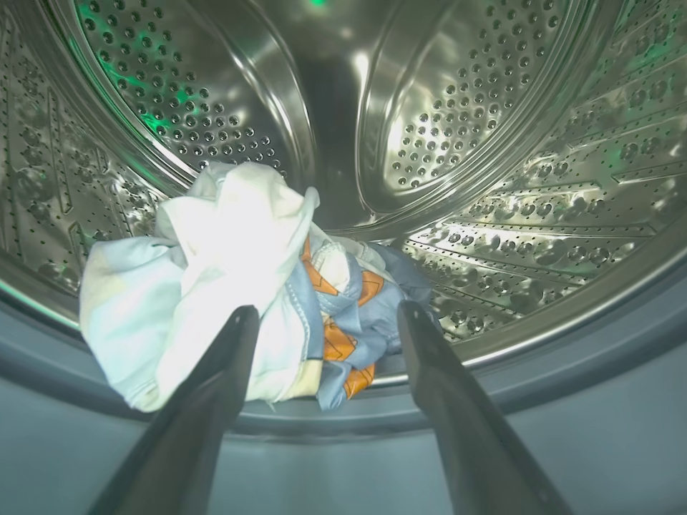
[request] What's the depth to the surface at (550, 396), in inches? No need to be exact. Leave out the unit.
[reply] 6
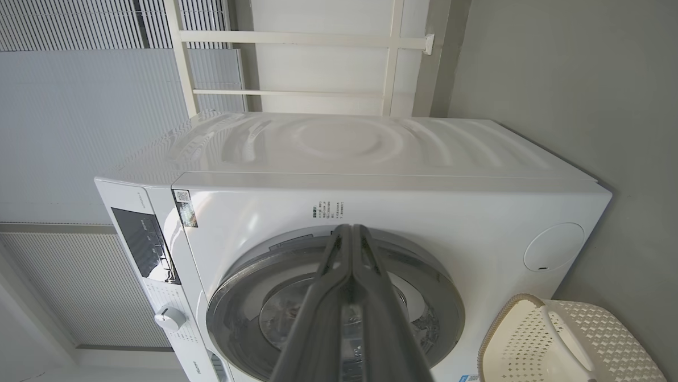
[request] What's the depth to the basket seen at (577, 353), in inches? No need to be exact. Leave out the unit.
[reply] 13
